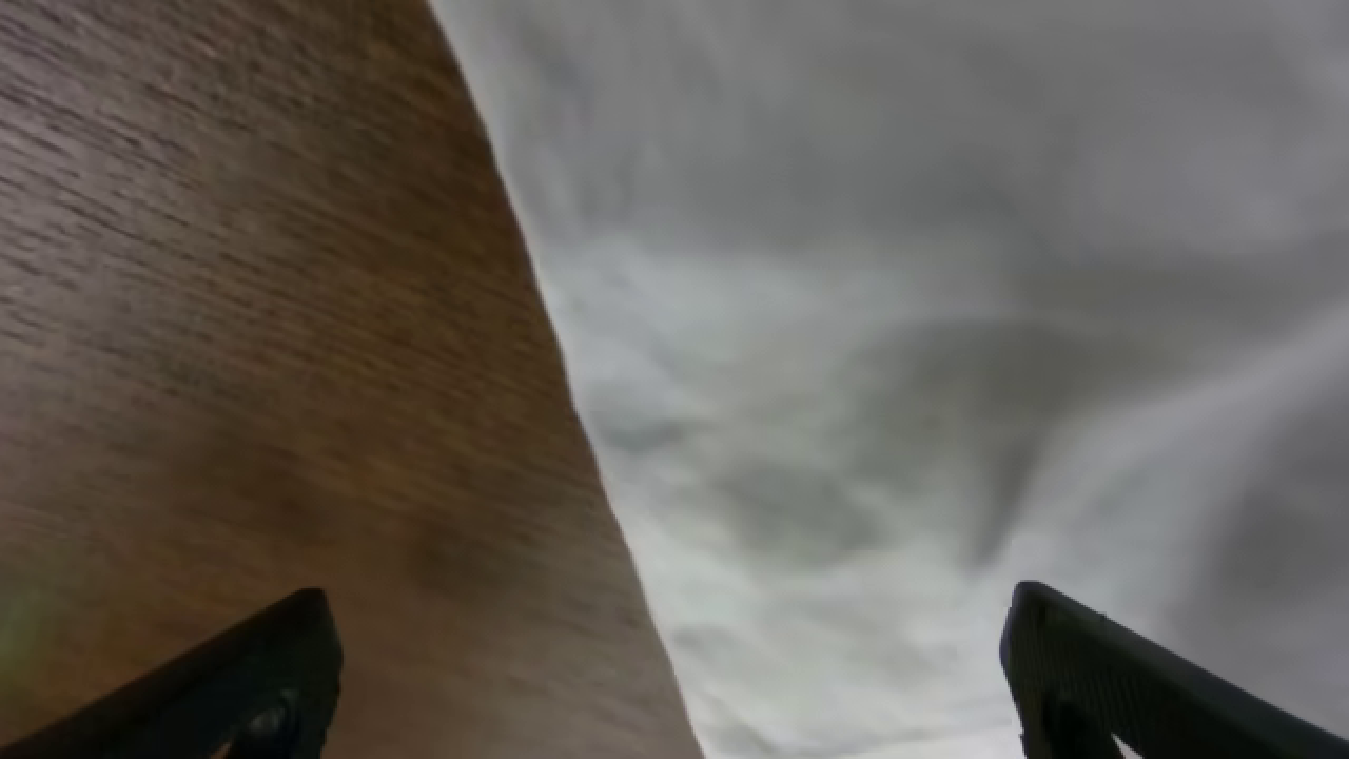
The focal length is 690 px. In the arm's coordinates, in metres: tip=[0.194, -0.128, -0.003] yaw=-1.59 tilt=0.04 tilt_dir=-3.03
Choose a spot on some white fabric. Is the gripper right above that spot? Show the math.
White fabric: pixel (934, 230)
Spot straight below the gripper: (670, 568)
Gap right in the image: about 0.030 m
Gap up in the image: about 0.053 m
Image right, in the arm's axes = (cos(yaw), sin(yaw)) = (cos(-1.59), sin(-1.59)) = (-0.019, -1.000)
Image up, in the arm's axes = (-sin(yaw), cos(yaw)) = (1.000, -0.019)
Move = gap right * image right + gap up * image up = 0.030 * (-0.019, -1.000) + 0.053 * (1.000, -0.019) = (0.052, -0.031) m
Target = tip + move = (0.194, -0.128) + (0.052, -0.031) = (0.246, -0.159) m
Length of the move = sqrt(0.052^2 + (-0.031)^2) = 0.061 m
Lined up (within 0.02 m)? 0.061 >= 0.02, so no
